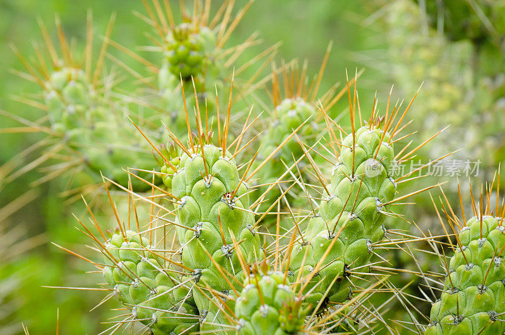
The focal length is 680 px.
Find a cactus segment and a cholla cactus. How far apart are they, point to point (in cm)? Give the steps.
Cactus segment: pixel (213, 219), depth ≈ 38.6 cm
Cholla cactus: pixel (351, 209), depth ≈ 39.7 cm
Offset across the image ≈ 8.0 cm
Depth offset = 39.7 - 38.6 = 1.1 cm
Total distance = √(offset across the image² + depth offset²) = √(8.0² + 1.1²) = 8.1 cm
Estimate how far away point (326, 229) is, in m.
0.405
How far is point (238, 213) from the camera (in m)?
0.389
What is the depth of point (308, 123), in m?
0.508
